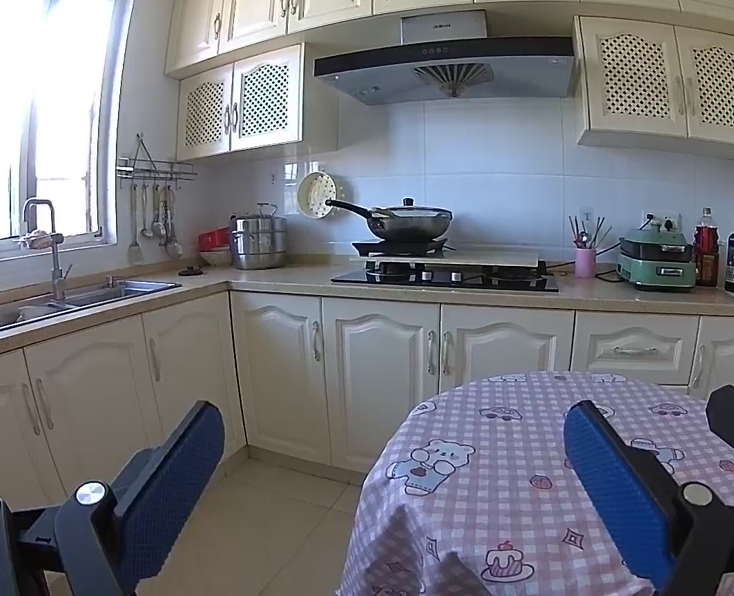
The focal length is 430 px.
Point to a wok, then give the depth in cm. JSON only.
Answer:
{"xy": [411, 226], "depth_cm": 149.1}

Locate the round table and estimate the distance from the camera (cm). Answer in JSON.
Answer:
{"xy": [532, 457], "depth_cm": 50.6}

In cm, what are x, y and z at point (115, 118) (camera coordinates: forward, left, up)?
(153.6, 113.1, 78.0)

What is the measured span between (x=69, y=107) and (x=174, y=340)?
47.70 inches

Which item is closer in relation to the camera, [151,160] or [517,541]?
[517,541]

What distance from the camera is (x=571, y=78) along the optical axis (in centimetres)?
130.5

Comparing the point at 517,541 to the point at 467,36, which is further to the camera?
the point at 467,36

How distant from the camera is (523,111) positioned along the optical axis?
1.571 metres

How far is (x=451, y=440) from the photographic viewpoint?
57.2 centimetres

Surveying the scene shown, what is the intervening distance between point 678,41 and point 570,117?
58.9cm

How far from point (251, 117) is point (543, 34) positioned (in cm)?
127.2

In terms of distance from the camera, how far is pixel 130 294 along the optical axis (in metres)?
1.370

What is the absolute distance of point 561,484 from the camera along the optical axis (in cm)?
44.0

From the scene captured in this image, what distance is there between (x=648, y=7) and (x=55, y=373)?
210.5 centimetres

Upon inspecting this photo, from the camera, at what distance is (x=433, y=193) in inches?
70.02

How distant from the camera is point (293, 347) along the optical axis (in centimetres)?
150.9

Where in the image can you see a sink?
(63, 305)

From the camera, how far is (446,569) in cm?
37.4

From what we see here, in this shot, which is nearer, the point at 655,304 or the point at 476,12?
the point at 655,304

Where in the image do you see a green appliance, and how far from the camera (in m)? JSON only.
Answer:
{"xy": [657, 264], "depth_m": 1.103}

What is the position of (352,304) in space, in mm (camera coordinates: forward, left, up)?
(1383, 47, -20)
